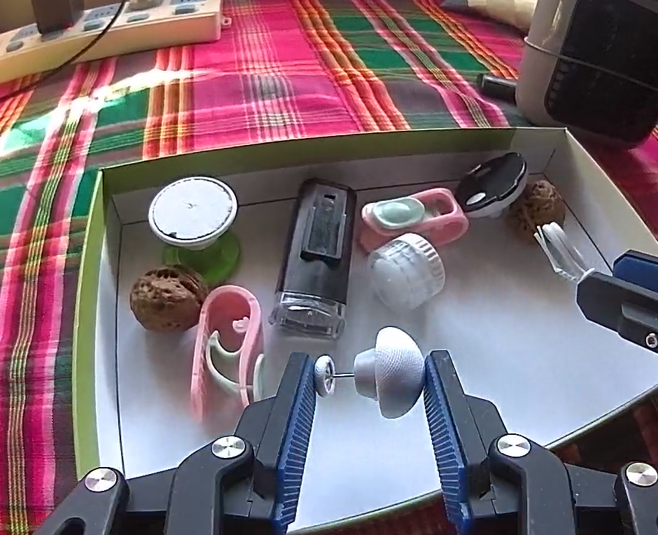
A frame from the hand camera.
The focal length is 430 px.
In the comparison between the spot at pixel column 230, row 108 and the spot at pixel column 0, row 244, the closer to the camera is the spot at pixel column 0, row 244.
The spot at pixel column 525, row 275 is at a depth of 189 millimetres.
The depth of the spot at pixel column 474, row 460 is 72 millimetres.
